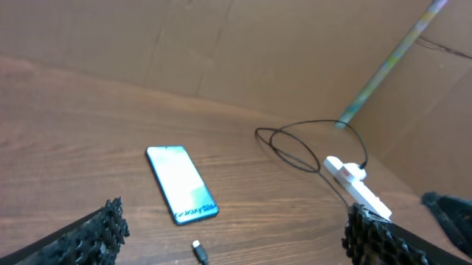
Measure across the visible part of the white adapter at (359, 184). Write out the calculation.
Actual size ≈ 20.5 cm
Opposite edges: (333, 156), (388, 215)
Size in pixels = √((388 − 333)² + (215 − 156)²) = 81 px
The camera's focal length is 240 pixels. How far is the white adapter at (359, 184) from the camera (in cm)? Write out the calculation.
Depth = focal length × actual size / size in pixels = 240 × 20.5 / 81 = 60.7 cm
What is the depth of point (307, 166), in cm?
65.0
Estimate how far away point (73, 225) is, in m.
0.075
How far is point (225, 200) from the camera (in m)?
0.415
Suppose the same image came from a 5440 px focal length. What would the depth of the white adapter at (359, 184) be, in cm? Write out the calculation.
Depth = focal length × actual size / size in pixels = 5440 × 20.5 / 81 = 1376.8 cm
